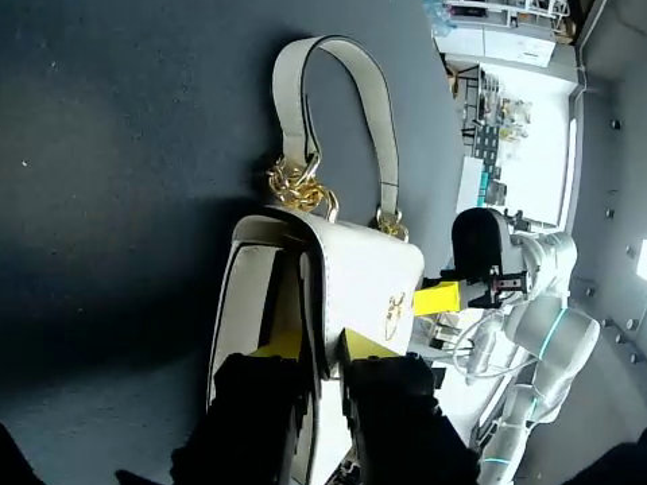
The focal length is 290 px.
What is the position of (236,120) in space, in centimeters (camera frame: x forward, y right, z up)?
(10.6, -3.6, 5.0)

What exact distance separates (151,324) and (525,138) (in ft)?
18.988

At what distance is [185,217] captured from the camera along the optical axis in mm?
97

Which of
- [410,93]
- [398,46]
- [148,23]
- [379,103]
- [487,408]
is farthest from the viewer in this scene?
[487,408]

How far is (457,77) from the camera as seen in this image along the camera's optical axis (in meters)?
4.137

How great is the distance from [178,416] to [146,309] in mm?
65

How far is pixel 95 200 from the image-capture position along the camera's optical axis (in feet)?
0.213

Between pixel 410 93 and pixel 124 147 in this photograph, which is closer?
pixel 124 147

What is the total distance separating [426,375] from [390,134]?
183mm

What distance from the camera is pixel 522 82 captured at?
3.457m

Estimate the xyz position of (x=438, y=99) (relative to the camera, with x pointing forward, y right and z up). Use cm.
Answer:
(45.7, 21.7, 26.8)

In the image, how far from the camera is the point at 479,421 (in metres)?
3.944

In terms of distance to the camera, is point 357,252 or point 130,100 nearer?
point 130,100

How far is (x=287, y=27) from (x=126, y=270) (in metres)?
0.130

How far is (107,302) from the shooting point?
74 mm

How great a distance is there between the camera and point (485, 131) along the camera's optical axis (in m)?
4.244

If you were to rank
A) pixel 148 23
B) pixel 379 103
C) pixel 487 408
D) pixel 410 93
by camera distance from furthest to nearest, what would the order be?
pixel 487 408 → pixel 410 93 → pixel 379 103 → pixel 148 23

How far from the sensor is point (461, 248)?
0.325 metres

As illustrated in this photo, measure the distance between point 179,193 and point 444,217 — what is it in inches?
35.05

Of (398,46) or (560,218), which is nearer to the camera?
(398,46)

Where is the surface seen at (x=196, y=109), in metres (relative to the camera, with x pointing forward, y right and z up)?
(0.088, -0.046, 0.048)

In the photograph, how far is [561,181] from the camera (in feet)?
12.501

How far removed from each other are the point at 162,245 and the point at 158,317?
28mm
